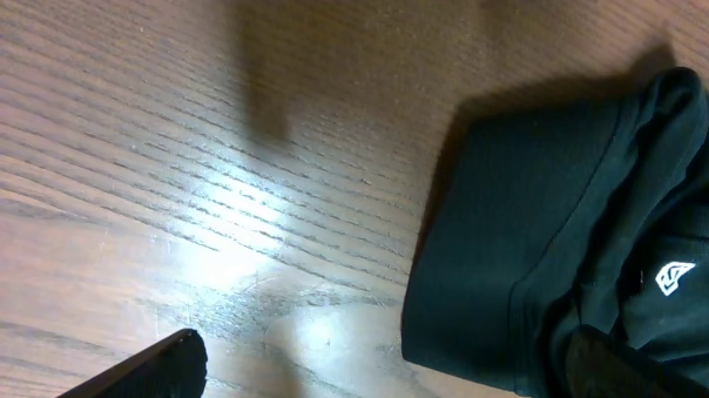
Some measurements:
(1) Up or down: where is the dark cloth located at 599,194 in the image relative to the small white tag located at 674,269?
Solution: up
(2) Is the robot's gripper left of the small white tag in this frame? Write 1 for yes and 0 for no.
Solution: 1
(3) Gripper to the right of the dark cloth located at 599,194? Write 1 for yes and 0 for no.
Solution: 0
